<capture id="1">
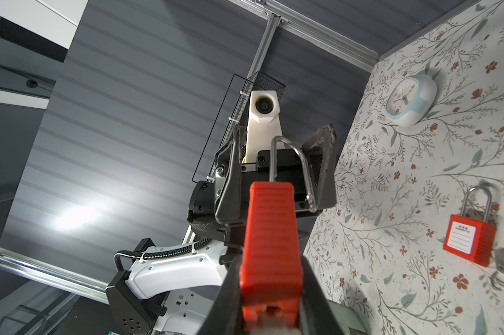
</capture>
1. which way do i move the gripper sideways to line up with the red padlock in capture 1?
right
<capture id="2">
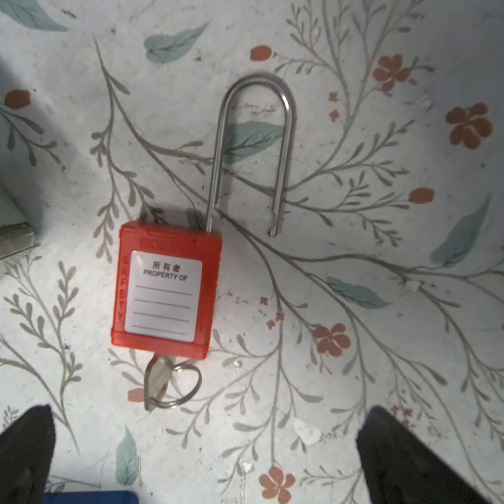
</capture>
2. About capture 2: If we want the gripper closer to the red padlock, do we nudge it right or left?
left
